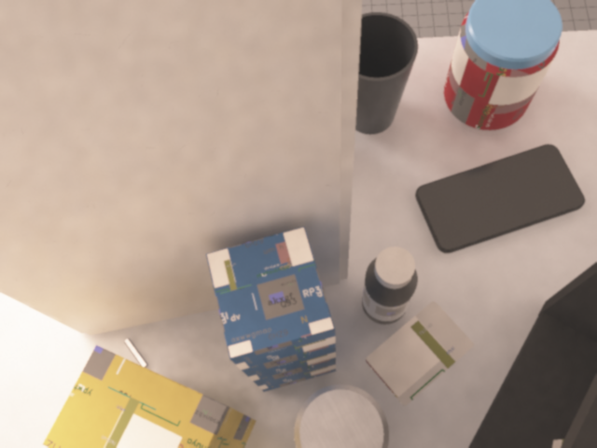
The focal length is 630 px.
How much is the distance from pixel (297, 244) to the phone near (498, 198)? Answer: 28.1 cm.
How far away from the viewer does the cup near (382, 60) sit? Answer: 61.6 cm.
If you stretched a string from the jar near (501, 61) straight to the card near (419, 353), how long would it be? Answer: 26.6 cm.
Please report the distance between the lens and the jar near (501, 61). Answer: 53.9 cm.
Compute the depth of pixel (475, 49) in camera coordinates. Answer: 55.0 cm.
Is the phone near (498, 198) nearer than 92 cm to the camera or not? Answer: Yes.
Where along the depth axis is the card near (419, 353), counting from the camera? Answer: 56.9 cm.
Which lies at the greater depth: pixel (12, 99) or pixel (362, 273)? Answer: Pixel (362, 273).
